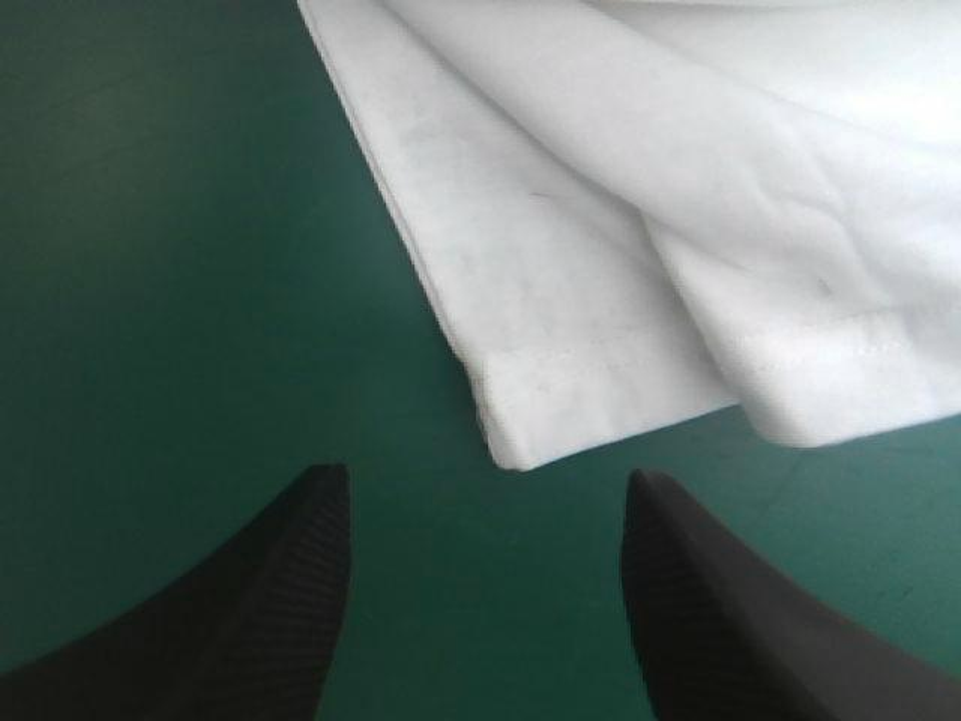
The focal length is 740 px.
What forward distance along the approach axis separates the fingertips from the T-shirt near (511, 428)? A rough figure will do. Roughly 2 inches.
